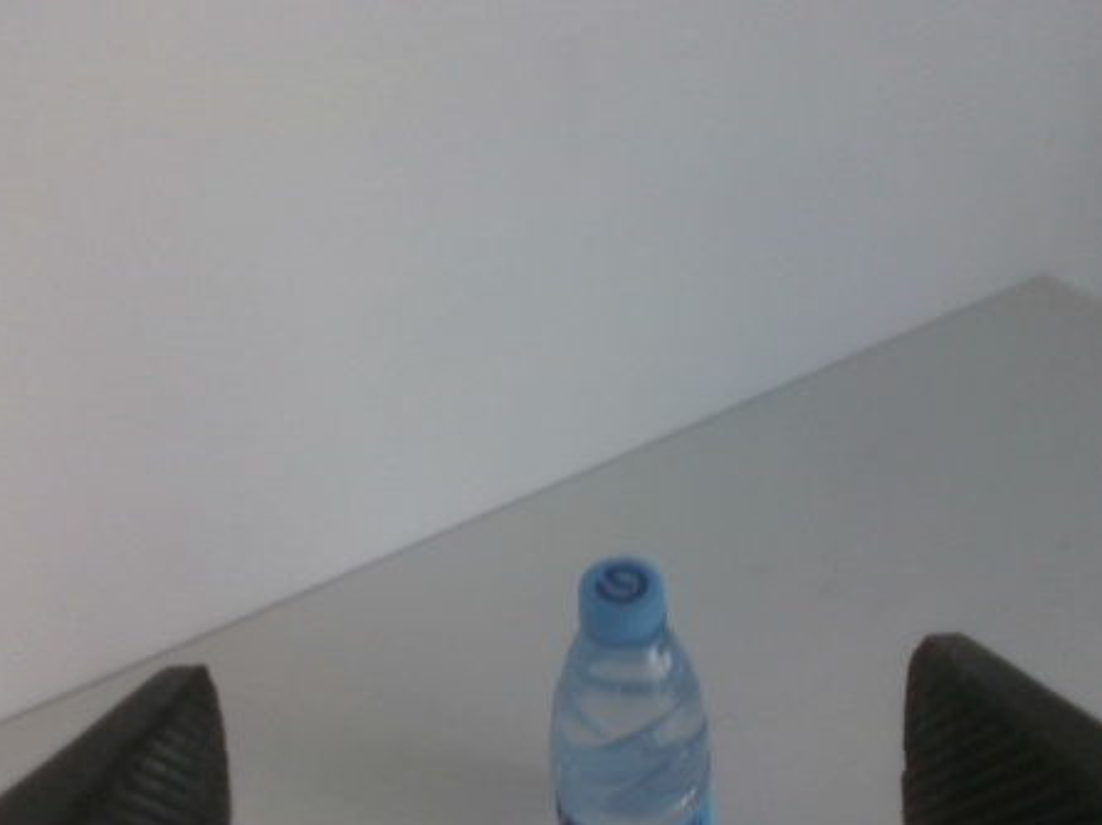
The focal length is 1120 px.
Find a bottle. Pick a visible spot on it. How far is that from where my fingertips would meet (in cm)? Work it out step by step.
Where the fingertips would meet: at (581, 735), depth ≈ 11.9 cm
Bottle: at (628, 727), depth ≈ 41.8 cm
Ahead = object depth - fingertip depth = 41.8 - 11.9 = 29.9 cm
Right of the fingertips ≈ 2.8 cm
Down from the fingertips ≈ 7.5 cm
Straight-line distance = √(ahead² + right² + down²) = √(29.9² + 2.8² + 7.5²) = 31.0 cm
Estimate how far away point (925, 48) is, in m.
0.688
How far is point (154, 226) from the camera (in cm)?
51.0
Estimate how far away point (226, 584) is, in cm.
64.2
